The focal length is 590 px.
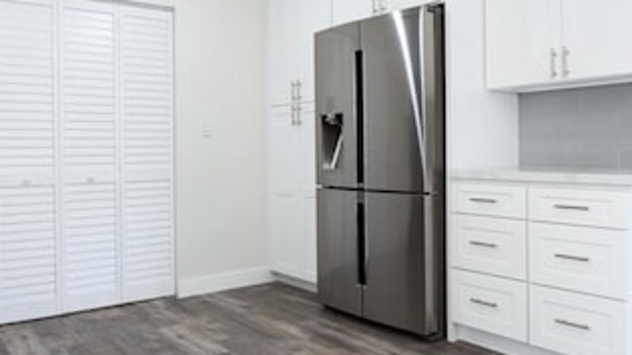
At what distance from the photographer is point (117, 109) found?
413cm

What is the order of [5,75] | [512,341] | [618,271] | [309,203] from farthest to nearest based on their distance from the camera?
[309,203] → [5,75] → [512,341] → [618,271]

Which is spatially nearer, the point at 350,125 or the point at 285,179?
the point at 350,125

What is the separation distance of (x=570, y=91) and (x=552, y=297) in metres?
1.29

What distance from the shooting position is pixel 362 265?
3.67 meters

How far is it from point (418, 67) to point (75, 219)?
2472mm

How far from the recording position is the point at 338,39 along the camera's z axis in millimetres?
3792

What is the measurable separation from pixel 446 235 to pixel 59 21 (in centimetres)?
286

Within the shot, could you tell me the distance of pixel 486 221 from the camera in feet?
10.2

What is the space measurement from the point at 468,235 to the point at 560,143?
2.78 ft

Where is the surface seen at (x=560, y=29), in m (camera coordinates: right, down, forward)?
(1.28, -0.78, 3.06)

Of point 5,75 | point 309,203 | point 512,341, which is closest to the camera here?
point 512,341

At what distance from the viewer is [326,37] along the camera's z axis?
12.8 ft

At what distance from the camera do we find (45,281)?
388 cm

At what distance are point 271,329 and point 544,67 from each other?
218cm

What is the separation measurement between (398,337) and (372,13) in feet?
6.51

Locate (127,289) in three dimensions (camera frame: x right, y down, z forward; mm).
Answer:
(-1341, 793, 4235)

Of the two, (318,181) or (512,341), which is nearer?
(512,341)

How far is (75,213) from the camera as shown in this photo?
3978 millimetres

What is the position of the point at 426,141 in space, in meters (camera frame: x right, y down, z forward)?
(0.61, -0.20, 3.27)

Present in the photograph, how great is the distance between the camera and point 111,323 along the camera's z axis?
3.77 m

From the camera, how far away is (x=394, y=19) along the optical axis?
3.40 m

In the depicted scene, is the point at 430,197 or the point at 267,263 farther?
the point at 267,263
